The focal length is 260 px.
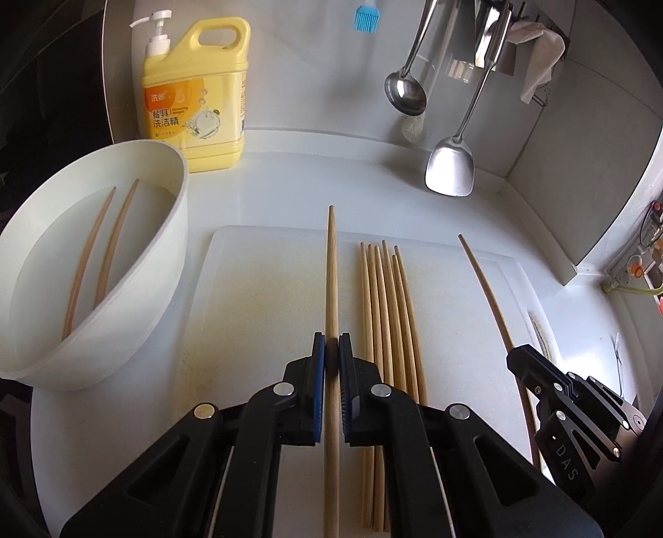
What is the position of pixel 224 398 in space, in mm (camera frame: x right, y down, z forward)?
(-69, 79, 141)

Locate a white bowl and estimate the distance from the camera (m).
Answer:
(137, 289), 0.117 m

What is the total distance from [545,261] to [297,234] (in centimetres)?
44.2

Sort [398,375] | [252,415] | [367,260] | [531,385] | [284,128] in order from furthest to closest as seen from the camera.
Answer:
[284,128], [367,260], [398,375], [531,385], [252,415]

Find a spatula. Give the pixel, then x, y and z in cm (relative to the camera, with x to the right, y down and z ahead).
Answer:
(449,171), at (18.4, -16.4, 34.3)

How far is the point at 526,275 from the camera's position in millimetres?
300

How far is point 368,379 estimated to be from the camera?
0.086m

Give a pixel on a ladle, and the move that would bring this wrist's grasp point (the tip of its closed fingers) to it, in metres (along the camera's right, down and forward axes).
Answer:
[405,93], offset (0.097, -0.274, 0.128)

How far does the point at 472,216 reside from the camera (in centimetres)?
35.7

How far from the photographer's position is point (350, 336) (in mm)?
185

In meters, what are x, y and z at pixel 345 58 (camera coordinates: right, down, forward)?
(0.020, -0.315, 0.266)

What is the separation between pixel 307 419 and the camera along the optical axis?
0.218ft

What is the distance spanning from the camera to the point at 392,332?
18.9cm

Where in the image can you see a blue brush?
(366, 18)

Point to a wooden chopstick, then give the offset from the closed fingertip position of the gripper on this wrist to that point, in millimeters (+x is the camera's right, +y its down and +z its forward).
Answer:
(331, 272), offset (0, -37, 27)

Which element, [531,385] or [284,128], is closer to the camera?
[531,385]

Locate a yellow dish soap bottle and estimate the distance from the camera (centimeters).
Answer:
(194,103), 21.8 centimeters

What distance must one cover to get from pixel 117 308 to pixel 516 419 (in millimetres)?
311

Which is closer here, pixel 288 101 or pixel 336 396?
pixel 336 396

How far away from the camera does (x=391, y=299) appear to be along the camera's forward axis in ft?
0.676

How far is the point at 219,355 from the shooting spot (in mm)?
158

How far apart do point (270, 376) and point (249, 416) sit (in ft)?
0.328

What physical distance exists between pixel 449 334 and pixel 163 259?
0.229 m
